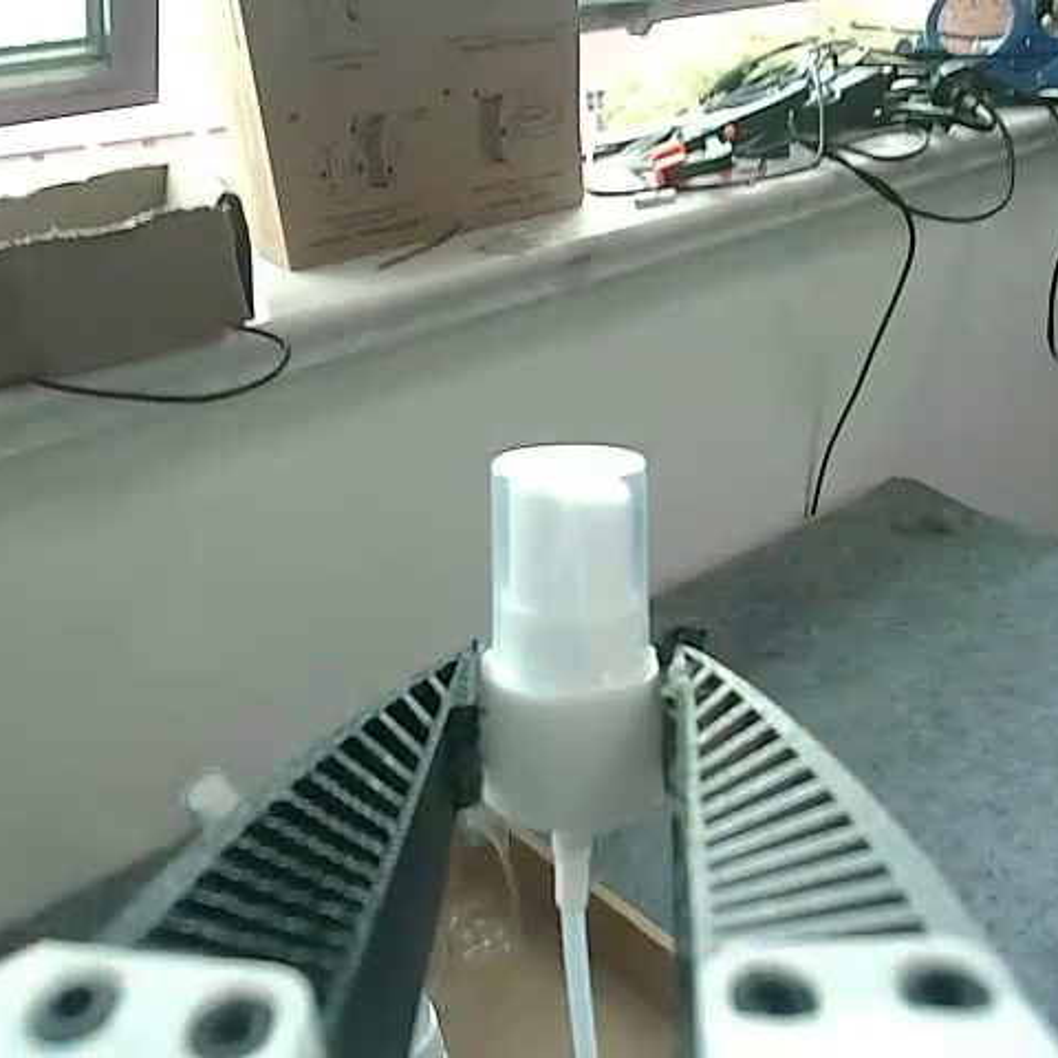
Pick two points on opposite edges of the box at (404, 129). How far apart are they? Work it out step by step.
True size: about 19.6 cm
Opposite edges: (231, 135), (577, 125)
Size in the image = sqrt((577 - 231)^2 + (135 - 125)^2) = 346 px
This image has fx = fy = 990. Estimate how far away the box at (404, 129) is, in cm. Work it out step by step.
Depth = focal length * true size / size in the image = 990 * 19.6 / 346 = 56.1 cm
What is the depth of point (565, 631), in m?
0.123
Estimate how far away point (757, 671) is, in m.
0.628
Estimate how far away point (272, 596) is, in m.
0.524
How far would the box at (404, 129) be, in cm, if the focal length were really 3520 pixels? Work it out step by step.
Depth = focal length * true size / size in the image = 3520 * 19.6 / 346 = 199.4 cm
